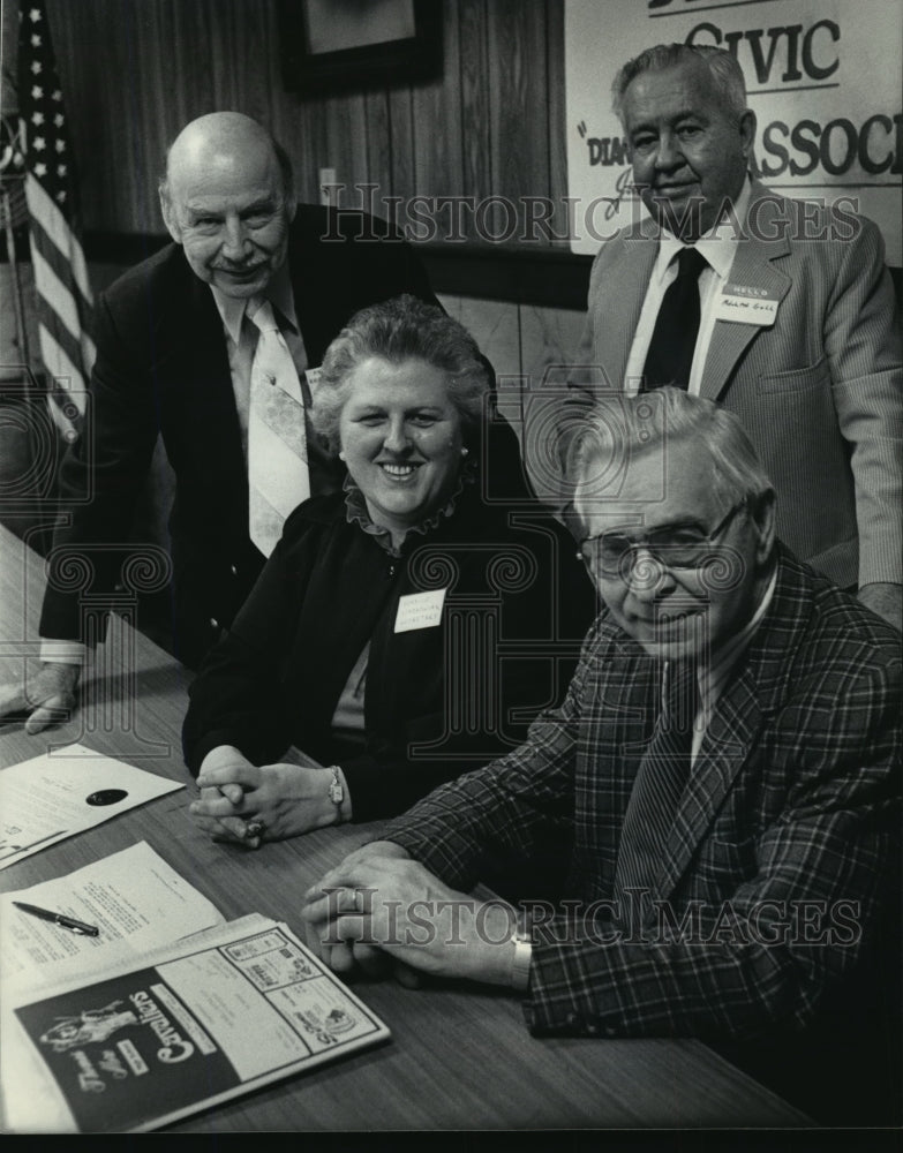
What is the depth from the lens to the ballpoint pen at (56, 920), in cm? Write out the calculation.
Edge pixels: (12, 902), (99, 935)
Physical size parallel to the image plane ≈ 12.5 cm
Size in pixels = √((99 − 12)² + (935 − 902)²) = 93 px
Focal length ≈ 1170 px
Distance from the camera = focal length × physical size ÷ size in pixels = 1170 × 12.5 ÷ 93 = 157.3 cm
